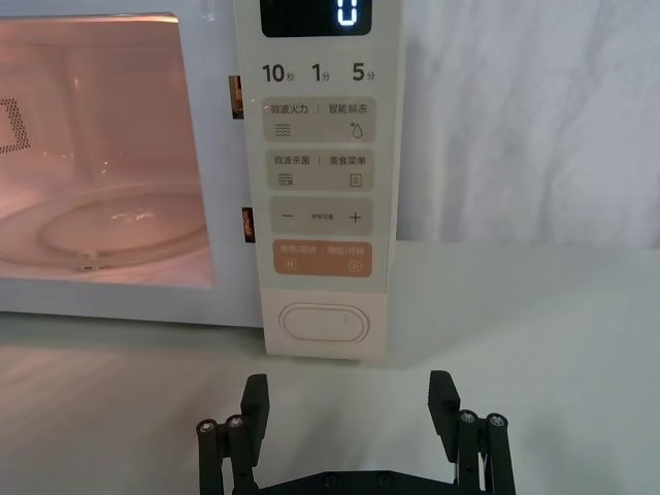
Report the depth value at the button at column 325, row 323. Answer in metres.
Approximately 0.260 metres
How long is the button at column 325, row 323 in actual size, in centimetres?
Approximately 5.6 centimetres
